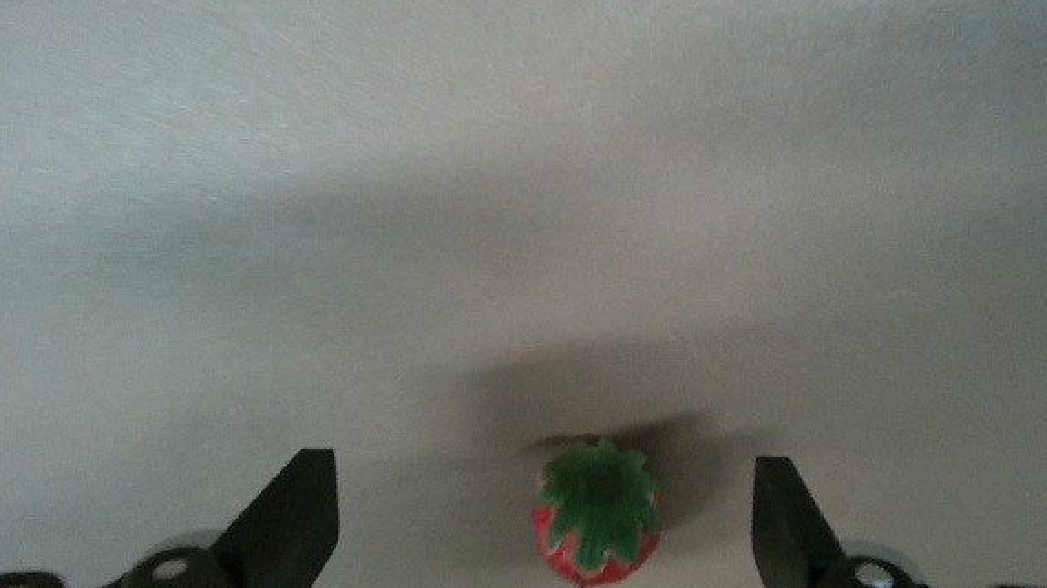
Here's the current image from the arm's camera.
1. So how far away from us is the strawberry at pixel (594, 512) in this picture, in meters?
I'd estimate 0.158m.
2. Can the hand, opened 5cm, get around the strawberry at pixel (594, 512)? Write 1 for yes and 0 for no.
1
